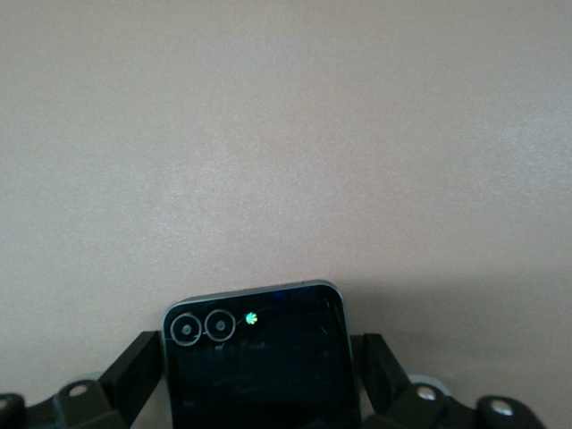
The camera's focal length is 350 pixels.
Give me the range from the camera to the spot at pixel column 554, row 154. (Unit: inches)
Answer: 6.1 inches
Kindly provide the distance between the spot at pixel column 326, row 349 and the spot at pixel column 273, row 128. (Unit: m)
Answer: 0.098 metres
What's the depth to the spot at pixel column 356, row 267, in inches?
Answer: 6.0 inches
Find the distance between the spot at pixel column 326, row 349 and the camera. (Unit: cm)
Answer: 13.0 centimetres
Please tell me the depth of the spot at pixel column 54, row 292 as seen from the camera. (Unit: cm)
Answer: 15.3 centimetres
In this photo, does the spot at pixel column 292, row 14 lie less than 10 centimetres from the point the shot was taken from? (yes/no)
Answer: no
